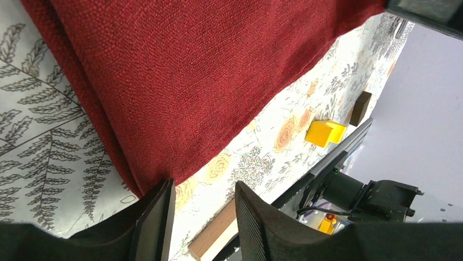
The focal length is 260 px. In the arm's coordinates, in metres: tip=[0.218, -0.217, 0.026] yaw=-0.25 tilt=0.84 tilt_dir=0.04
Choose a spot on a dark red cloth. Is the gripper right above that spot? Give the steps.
Dark red cloth: pixel (176, 66)
Where the gripper would land: (187, 173)
Error right in the image ≈ -0.004 m
Error up in the image ≈ 0.066 m
Image right, in the arm's axes = (cos(yaw), sin(yaw)) = (cos(-0.25), sin(-0.25)) = (0.969, -0.247)
Image up, in the arm's axes = (-sin(yaw), cos(yaw)) = (0.247, 0.969)
Move = error right × image right + error up × image up = -0.004 × (0.969, -0.247) + 0.066 × (0.247, 0.969) = (0.012, 0.065) m
Target = tip + move = (0.218, -0.217) + (0.012, 0.065) = (0.230, -0.152) m
Distance to move = √(0.012² + 0.065²) = 0.066 m
Lined up (within 0.02 m)? 0.066 ≥ 0.02, so no
